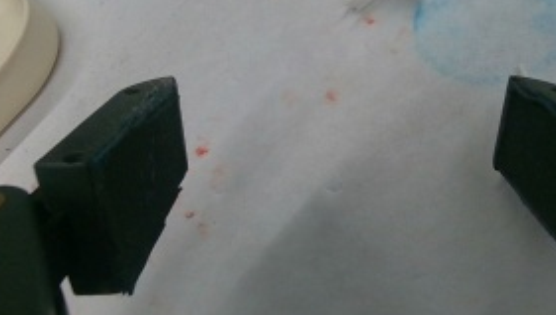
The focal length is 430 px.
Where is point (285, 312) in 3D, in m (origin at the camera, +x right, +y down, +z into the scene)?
(0.002, 0.039, 0.111)

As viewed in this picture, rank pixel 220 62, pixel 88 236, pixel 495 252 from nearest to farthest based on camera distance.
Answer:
pixel 88 236, pixel 495 252, pixel 220 62

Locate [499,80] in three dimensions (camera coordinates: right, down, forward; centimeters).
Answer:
(6.0, -2.1, 11.0)

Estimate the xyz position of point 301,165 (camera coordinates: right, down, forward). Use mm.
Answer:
(7, 2, 125)

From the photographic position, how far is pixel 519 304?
9.0 cm

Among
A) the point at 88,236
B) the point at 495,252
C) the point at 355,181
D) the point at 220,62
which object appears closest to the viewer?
the point at 88,236

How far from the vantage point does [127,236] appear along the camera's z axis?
81 mm

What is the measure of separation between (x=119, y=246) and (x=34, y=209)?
0.048ft

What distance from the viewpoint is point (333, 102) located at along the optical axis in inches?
5.07

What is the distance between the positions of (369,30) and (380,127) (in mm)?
35

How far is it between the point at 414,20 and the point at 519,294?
0.08 m

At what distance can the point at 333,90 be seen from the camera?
130 mm

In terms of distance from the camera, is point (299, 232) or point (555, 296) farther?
point (299, 232)

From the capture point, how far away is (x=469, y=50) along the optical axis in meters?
0.12

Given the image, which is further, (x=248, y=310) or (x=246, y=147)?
(x=246, y=147)

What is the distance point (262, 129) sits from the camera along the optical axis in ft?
0.44

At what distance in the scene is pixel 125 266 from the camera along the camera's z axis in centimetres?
8.1

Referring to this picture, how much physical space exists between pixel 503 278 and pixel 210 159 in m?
0.09

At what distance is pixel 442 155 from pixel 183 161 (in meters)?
0.07

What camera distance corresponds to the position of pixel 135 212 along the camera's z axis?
84 millimetres

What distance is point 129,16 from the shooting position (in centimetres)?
18.7

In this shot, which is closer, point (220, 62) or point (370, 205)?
point (370, 205)
